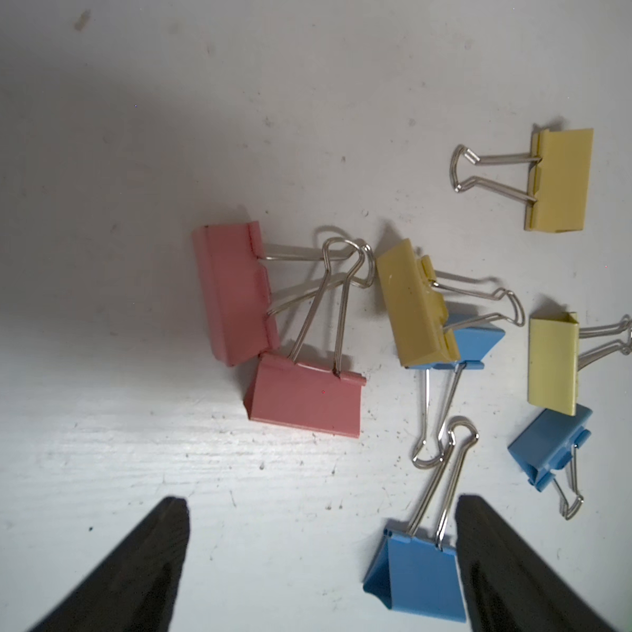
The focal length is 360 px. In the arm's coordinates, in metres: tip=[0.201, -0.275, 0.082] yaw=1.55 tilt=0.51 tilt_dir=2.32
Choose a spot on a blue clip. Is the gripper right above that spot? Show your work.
Blue clip: pixel (419, 574)
Going straight down, the gripper lands at: (272, 424)
Offset right in the picture ≈ 0.077 m
Offset up in the picture ≈ -0.089 m
Picture right, in the arm's axes = (cos(yaw), sin(yaw)) = (cos(1.55), sin(1.55)) = (0.021, 1.000)
Picture up, in the arm's axes = (-sin(yaw), cos(yaw)) = (-1.000, 0.021)
Move = offset right · picture right + offset up · picture up = 0.077 · (0.021, 1.000) + (-0.089) · (-1.000, 0.021) = (0.091, 0.075) m
New position = tip + move = (0.201, -0.275) + (0.091, 0.075) = (0.292, -0.200) m
Length of the move = √(0.091² + 0.075²) = 0.118 m
Lined up (within 0.02 m)? 0.118 ≥ 0.02, so no
